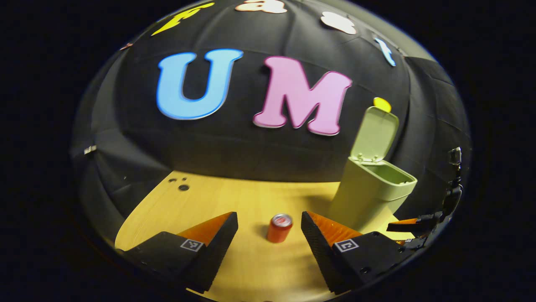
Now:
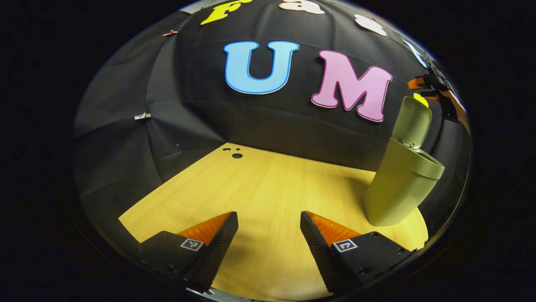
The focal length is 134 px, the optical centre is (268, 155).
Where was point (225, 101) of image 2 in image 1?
[161, 128]
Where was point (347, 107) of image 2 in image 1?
[297, 124]
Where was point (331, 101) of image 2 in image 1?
[277, 119]
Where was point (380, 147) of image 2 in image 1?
[338, 159]
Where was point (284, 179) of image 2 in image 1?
[235, 211]
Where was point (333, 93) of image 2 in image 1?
[280, 110]
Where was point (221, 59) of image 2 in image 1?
[154, 77]
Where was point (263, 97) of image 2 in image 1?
[200, 121]
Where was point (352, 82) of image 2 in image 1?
[303, 94]
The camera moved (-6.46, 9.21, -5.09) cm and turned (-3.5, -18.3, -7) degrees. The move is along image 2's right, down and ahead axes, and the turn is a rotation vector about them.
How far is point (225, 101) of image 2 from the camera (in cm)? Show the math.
Match in image 1: (161, 128)
Lens distortion: too large to triangulate
Depth ≈ 57.5 cm
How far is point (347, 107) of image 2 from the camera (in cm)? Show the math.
Match in image 1: (297, 124)
Lens distortion: too large to triangulate
Depth ≈ 45.7 cm
